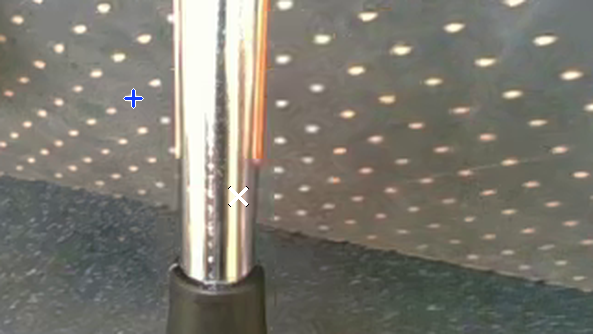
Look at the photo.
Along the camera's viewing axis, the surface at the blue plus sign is 25.4cm out.
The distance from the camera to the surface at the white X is 7.4cm.
